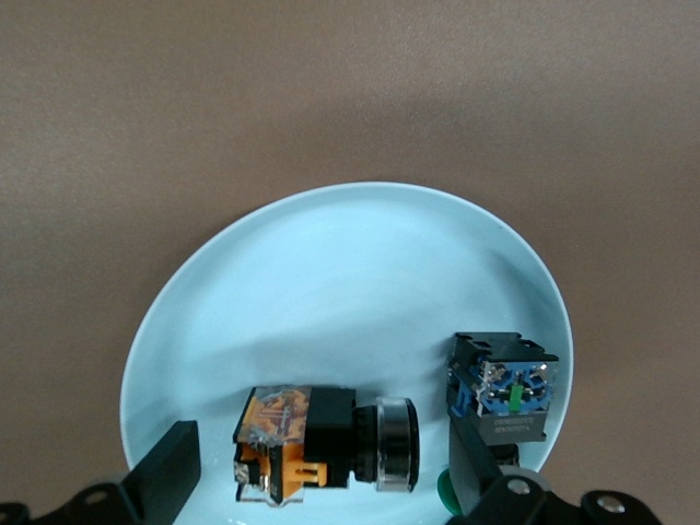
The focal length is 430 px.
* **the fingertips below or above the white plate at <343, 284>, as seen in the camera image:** Below.
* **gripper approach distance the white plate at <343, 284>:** 14 millimetres.
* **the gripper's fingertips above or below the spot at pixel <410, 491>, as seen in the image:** Above.
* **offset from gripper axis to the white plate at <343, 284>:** Right 6 millimetres; up 54 millimetres.
